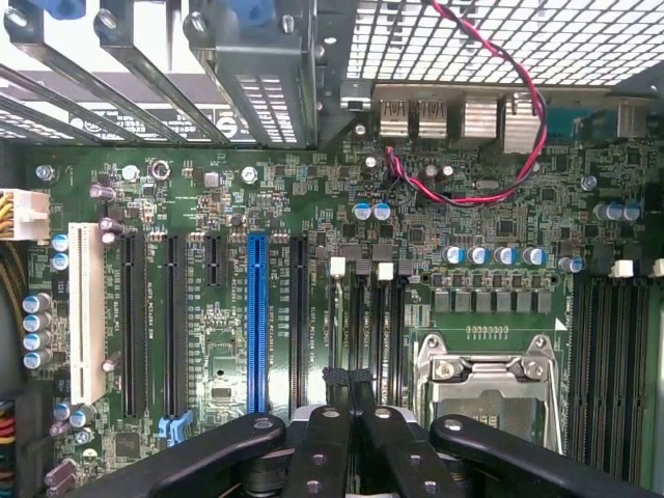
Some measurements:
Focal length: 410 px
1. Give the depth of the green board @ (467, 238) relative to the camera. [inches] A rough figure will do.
8 inches.
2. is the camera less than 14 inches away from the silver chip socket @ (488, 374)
Yes.
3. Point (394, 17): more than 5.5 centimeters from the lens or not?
Yes.
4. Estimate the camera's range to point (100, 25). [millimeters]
92 millimeters.
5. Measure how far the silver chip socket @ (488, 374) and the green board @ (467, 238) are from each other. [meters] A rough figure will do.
0.07 meters.
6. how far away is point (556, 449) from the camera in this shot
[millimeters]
209 millimeters.
